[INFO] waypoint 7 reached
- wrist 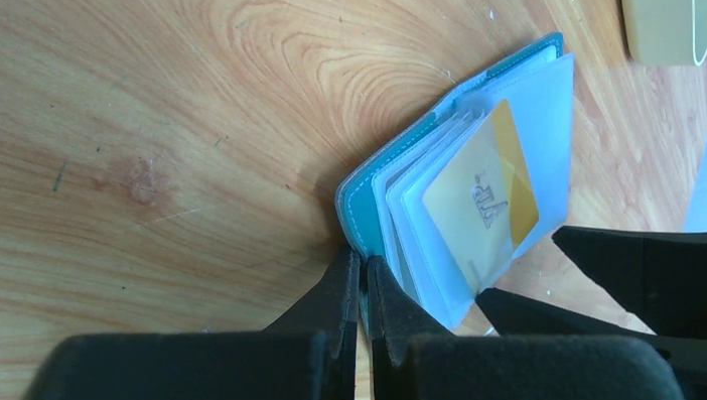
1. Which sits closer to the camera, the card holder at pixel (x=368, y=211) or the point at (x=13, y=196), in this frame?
point at (x=13, y=196)
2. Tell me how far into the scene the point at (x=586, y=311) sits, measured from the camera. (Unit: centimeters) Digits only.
36.8
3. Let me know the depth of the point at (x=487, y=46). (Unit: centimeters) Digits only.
19.3
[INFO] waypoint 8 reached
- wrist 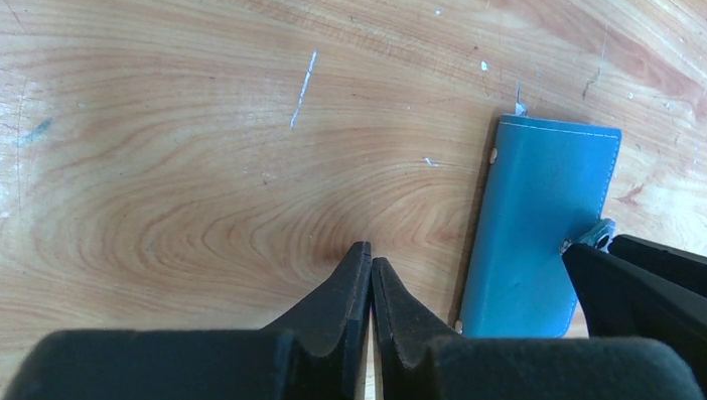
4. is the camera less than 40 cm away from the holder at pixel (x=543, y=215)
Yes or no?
yes
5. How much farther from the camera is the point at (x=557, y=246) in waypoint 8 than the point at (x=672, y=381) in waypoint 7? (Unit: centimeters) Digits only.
15.2
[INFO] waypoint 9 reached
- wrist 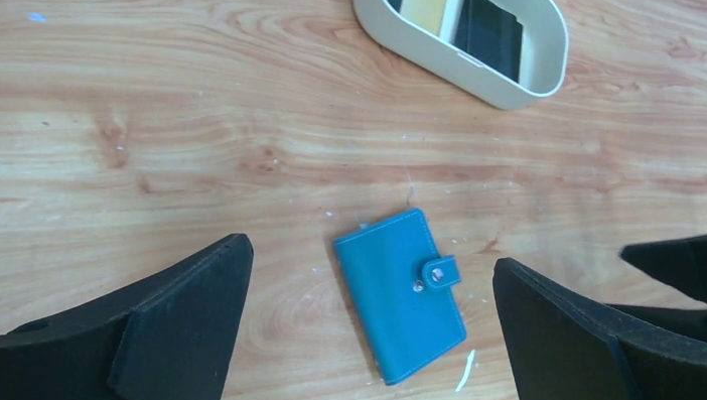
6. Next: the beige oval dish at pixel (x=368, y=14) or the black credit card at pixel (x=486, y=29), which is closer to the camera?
beige oval dish
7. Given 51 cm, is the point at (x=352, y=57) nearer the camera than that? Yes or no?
yes
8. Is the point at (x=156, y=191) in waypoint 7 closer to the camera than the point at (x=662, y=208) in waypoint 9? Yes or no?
yes
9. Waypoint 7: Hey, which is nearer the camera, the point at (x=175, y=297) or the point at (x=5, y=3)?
point at (x=5, y=3)
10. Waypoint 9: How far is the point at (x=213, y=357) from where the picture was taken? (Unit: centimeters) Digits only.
13.3
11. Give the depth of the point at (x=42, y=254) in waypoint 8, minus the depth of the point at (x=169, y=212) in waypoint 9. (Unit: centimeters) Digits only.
-15.9
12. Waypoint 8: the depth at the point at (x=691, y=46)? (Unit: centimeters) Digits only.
22.4
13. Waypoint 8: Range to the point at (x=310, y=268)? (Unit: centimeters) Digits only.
14.3
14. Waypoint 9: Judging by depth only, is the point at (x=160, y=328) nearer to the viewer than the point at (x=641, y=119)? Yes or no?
yes
